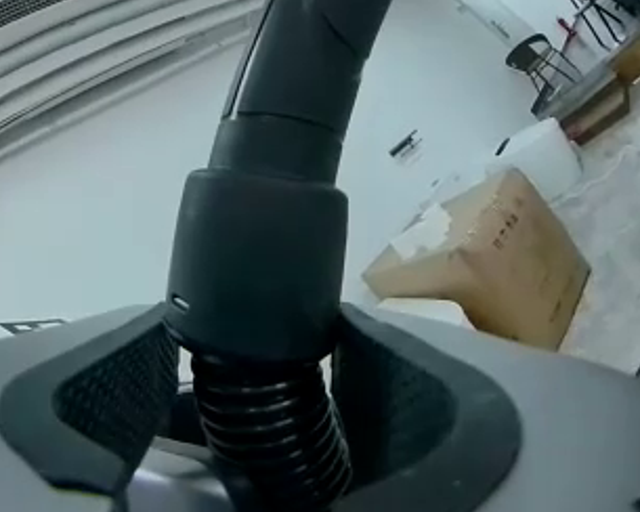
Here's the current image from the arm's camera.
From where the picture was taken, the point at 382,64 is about 243cm away.
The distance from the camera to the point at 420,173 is 227cm.
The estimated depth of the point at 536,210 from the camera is 129cm.
